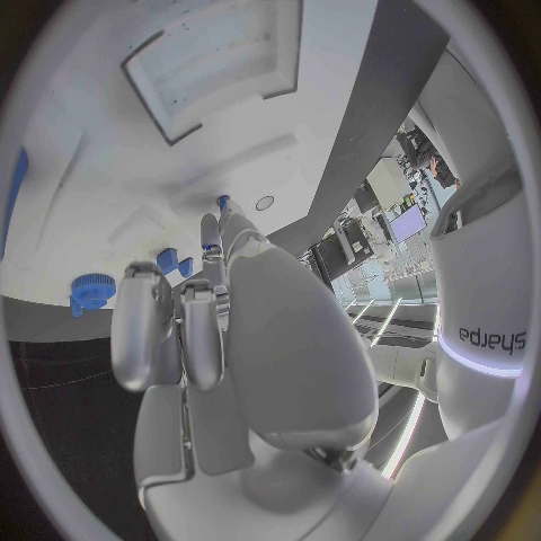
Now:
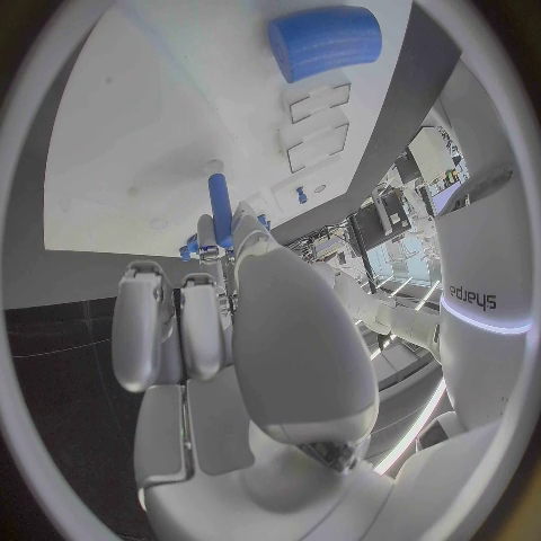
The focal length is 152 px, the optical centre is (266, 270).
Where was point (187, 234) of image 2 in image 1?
[69, 279]
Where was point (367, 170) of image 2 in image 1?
[337, 182]
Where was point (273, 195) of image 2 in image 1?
[177, 214]
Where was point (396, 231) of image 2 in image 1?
[359, 259]
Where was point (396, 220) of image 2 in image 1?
[358, 248]
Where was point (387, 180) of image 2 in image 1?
[347, 210]
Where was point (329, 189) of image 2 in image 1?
[282, 208]
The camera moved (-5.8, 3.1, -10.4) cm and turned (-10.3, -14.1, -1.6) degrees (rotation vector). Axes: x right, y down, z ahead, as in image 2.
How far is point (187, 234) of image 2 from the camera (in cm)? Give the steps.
Same point in image 1: (69, 279)
Lens distortion: too large to triangulate
Depth by eye ≈ 23.2 cm
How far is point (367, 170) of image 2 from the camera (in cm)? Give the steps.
Same point in image 1: (337, 182)
Lens distortion: too large to triangulate
Depth by eye ≈ 25.8 cm
